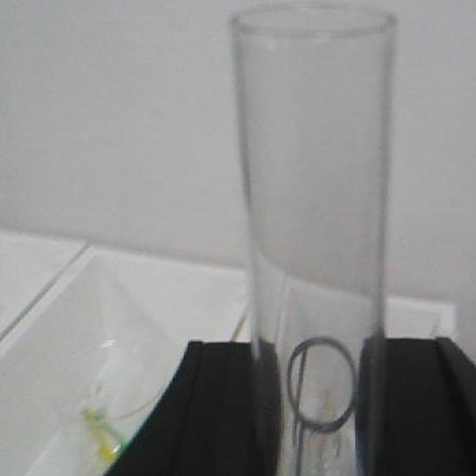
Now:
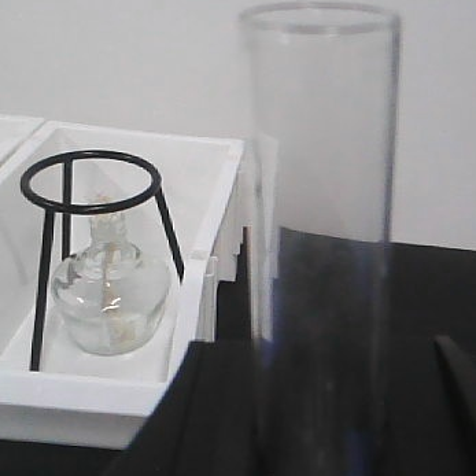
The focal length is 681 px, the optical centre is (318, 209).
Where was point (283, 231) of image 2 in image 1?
moved
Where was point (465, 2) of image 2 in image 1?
out of view
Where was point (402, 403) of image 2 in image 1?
on the gripper
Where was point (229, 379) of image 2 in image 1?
on the gripper
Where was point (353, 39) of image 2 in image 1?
moved
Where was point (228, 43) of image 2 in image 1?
[419, 190]
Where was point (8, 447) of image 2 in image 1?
out of view
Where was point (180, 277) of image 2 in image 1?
hidden
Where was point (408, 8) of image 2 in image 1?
out of view
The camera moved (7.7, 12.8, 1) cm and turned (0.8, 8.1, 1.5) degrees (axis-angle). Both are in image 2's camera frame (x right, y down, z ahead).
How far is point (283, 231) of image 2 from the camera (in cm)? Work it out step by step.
In image 1: it moved, so can't triangulate
Estimated depth ≈ 9.1 cm
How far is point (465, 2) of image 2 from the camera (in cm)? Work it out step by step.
In image 1: out of view, so can't triangulate
Estimated depth ≈ 53.6 cm
